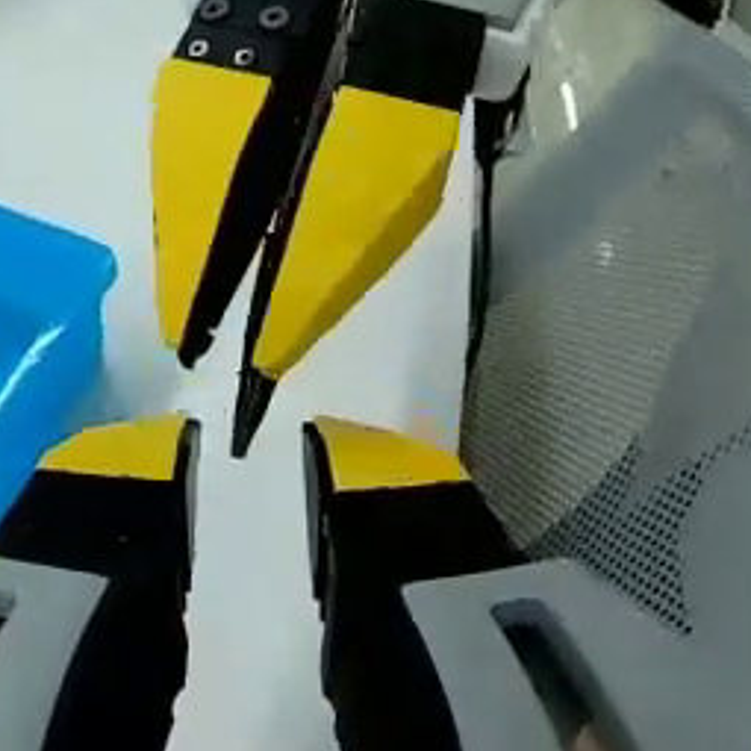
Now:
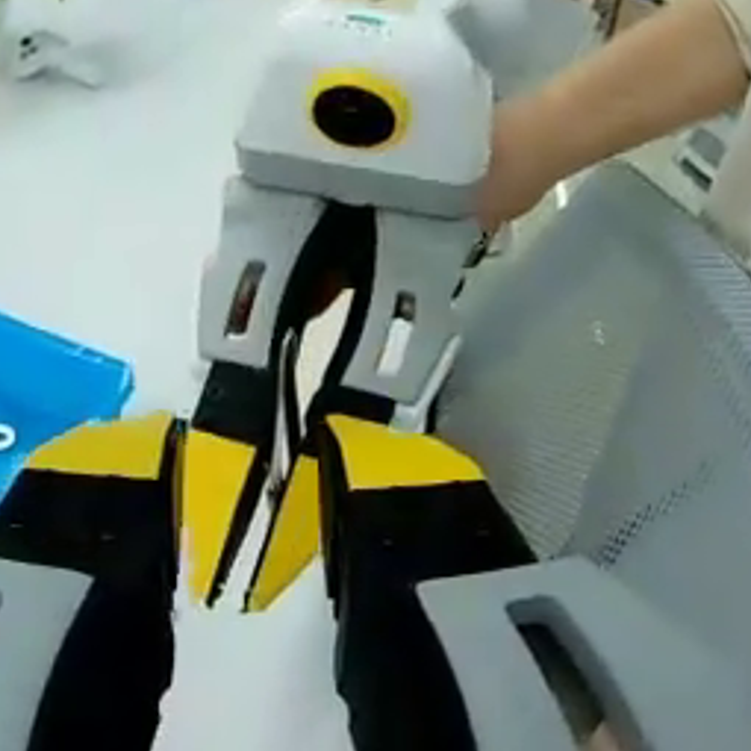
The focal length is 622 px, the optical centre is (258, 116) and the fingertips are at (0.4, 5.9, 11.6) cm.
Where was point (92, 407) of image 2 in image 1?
[69, 299]
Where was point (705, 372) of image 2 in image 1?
out of view
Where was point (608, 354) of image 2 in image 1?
[687, 246]
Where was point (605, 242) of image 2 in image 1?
[678, 113]
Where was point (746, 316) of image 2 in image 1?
out of view
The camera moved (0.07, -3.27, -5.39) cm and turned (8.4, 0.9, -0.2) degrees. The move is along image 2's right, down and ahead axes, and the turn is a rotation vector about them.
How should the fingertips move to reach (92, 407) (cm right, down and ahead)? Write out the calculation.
Match in image 1: (69, 299)
Lens distortion: too large to triangulate
Depth ≈ 26.2 cm
Right of the camera ≈ -7.8 cm
Down from the camera ≈ 13.7 cm
From the fingertips = (right, down, depth) - fingertips = (-7.8, 13.7, 26.2) - (0.4, 5.9, 11.6) = (-8.2, 7.8, 14.6) cm
Between the fingers? no
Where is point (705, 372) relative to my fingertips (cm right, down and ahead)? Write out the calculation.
Match in image 1: out of view, so can't triangulate
Depth ≈ 19.3 cm
Right of the camera ≈ 18.5 cm
Down from the camera ≈ 10.6 cm
From the fingertips = (right, down, depth) - fingertips = (18.5, 10.6, 19.3) - (0.4, 5.9, 11.6) = (18.1, 4.7, 7.7) cm
Between the fingers? no
